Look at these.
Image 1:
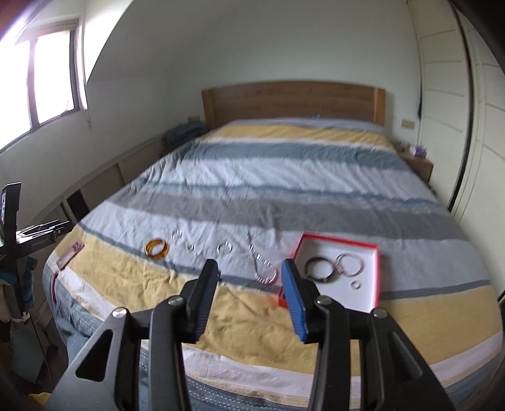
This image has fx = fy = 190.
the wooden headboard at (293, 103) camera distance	158.8 centimetres.
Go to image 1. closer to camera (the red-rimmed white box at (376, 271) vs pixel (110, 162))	The red-rimmed white box at (376, 271).
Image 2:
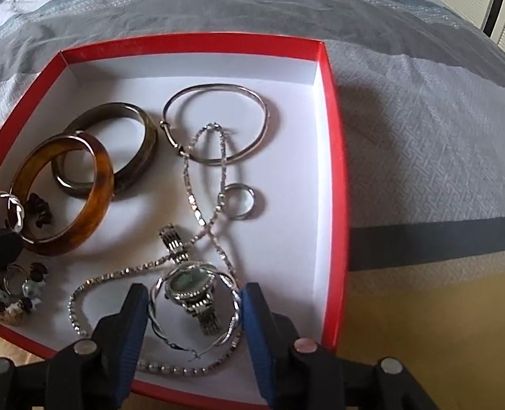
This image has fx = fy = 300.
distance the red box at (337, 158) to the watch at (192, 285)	8.5 centimetres.
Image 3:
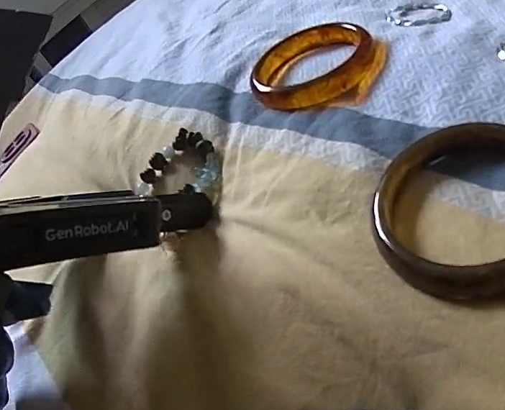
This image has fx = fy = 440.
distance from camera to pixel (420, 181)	15.9 centimetres.
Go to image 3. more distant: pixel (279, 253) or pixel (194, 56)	Pixel (194, 56).
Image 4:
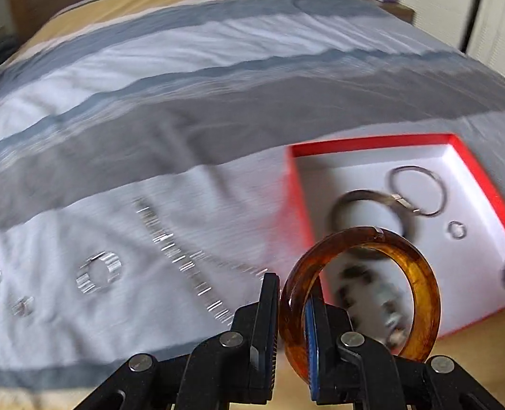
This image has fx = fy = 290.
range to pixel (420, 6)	124.4 centimetres.
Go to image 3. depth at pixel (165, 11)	52.0 centimetres.
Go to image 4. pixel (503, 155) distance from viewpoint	30.2 centimetres.
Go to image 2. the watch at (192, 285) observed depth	12.1 centimetres.
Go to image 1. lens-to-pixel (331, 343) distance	5.4 centimetres.
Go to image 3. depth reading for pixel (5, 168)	48.4 centimetres.
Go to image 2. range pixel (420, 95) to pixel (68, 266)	28.6 centimetres.
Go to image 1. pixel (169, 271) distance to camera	46.7 centimetres.
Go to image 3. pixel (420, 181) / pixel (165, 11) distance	46.9 centimetres.
